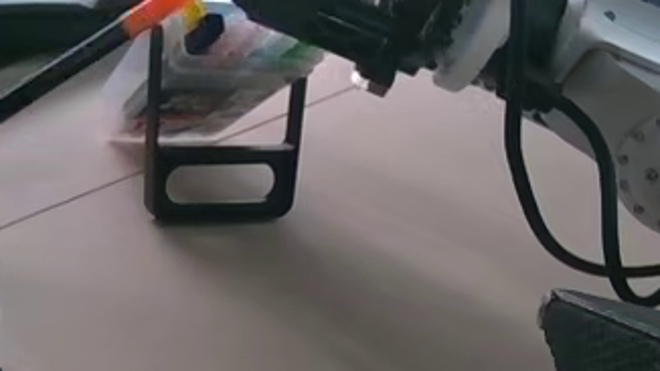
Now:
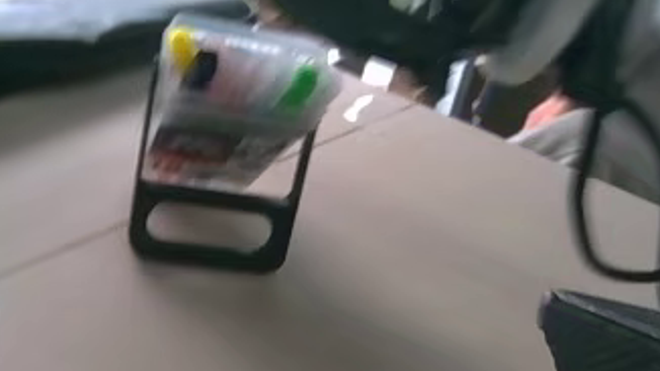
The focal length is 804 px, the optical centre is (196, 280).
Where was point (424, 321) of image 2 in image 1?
[417, 263]
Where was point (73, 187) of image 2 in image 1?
[76, 146]
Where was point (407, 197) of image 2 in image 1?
[404, 150]
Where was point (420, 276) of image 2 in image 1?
[414, 222]
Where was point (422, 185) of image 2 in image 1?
[418, 139]
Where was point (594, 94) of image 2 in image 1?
moved
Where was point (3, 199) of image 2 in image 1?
[7, 158]
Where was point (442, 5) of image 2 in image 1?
moved
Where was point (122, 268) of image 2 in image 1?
[123, 218]
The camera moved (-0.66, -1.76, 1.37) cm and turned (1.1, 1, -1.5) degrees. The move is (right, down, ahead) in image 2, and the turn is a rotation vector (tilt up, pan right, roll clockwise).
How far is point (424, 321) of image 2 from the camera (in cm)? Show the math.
Match in image 1: (417, 263)
Lens distortion: small
With the camera's turn undone = (417, 263) rotated by (-1.1, -1, 1.5) degrees = (402, 284)
Shift in y = 284 - 321 = -37 px
Pixels from centre = 284 - 280 = 4 px
Depth = (focal length * move down - pixels from centre * move ahead) / shift = (804 * (-1.76) - 4 * 1.37) / (-37) = (-1415.04 - 5.48) / (-37) = -1420.52 / (-37) = 38.4 cm
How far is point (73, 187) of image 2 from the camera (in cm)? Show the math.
Match in image 1: (76, 146)
Lens distortion: small
With the camera's turn undone = (76, 146) rotated by (-1.1, -1, 1.5) degrees = (65, 158)
Shift in y = 158 - 187 = -29 px
Pixels from centre = 158 - 280 = -122 px
Depth = (focal length * move down - pixels from centre * move ahead) / shift = (804 * (-1.76) - (-122) * 1.37) / (-29) = (-1415.04 - (-167.14)) / (-29) = -1247.9 / (-29) = 43.0 cm
